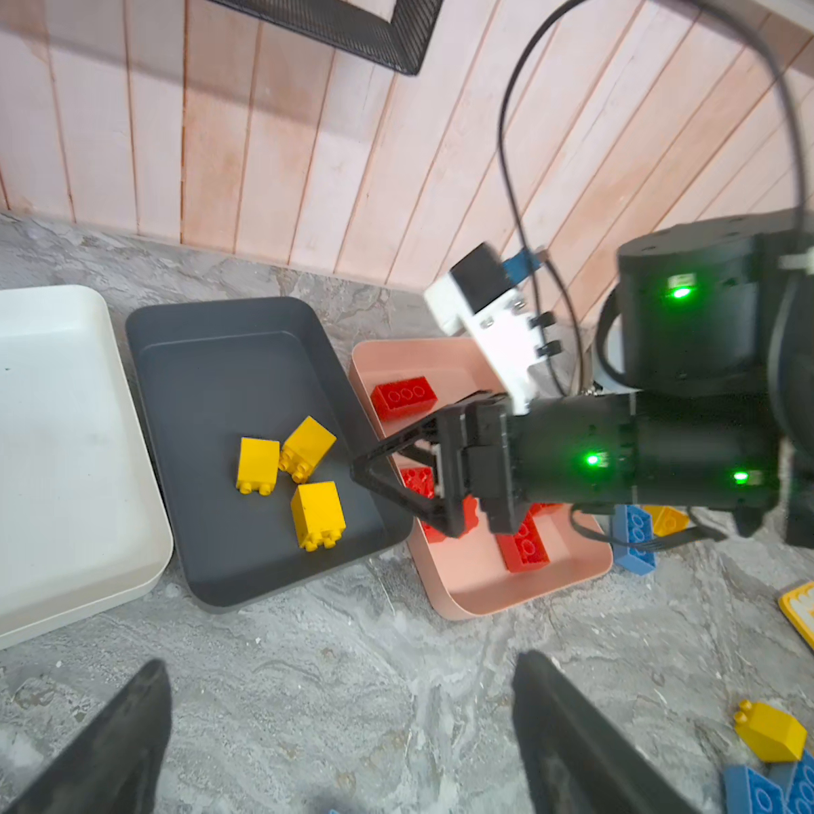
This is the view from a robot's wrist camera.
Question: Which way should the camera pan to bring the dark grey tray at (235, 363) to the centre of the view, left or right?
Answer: left

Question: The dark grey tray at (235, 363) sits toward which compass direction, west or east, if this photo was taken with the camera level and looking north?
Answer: west

